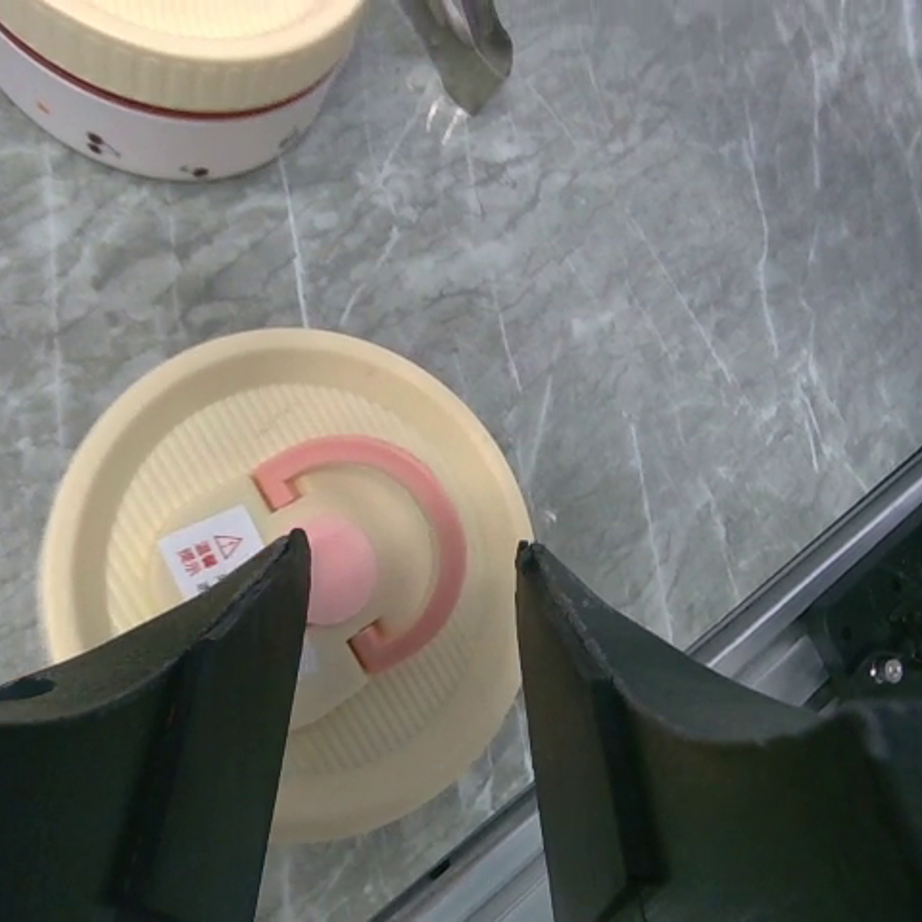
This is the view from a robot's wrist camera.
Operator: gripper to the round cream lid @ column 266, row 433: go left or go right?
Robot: Left.
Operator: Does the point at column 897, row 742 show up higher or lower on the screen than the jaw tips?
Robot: Lower.
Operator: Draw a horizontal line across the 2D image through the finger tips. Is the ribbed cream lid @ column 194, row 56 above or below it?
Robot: Above.
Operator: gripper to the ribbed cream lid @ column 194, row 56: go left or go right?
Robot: Left.
